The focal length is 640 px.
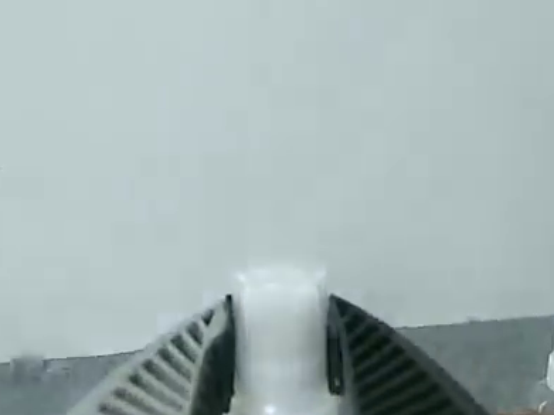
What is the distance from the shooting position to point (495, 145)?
56.8cm

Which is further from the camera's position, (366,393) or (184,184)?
(184,184)

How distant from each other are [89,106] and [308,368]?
45.0cm

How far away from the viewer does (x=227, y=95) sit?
1.761ft

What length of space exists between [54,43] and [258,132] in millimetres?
174

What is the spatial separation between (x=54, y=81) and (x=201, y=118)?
0.390 feet

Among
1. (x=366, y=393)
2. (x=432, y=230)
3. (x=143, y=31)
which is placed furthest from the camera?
(x=432, y=230)

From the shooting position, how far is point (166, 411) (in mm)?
94

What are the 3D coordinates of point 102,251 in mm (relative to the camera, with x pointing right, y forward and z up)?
(-156, 586, -40)

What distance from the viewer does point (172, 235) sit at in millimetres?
584

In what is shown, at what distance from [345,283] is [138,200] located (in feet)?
0.69

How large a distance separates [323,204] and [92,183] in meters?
0.20

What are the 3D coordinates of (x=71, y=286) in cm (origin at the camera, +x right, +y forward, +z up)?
(-18.7, 59.7, -7.2)

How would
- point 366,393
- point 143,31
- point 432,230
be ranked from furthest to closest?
point 432,230, point 143,31, point 366,393

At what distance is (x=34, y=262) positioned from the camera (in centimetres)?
58.6

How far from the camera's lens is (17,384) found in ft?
1.93

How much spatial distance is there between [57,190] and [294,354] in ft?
1.56

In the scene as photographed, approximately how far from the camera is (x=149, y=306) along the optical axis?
61.2 cm

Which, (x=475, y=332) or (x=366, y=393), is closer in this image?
(x=366, y=393)

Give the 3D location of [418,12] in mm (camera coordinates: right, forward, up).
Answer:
(116, 517, 160)

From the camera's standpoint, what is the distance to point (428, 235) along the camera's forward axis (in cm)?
60.3

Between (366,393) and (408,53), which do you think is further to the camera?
(408,53)

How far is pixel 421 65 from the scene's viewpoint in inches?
21.06
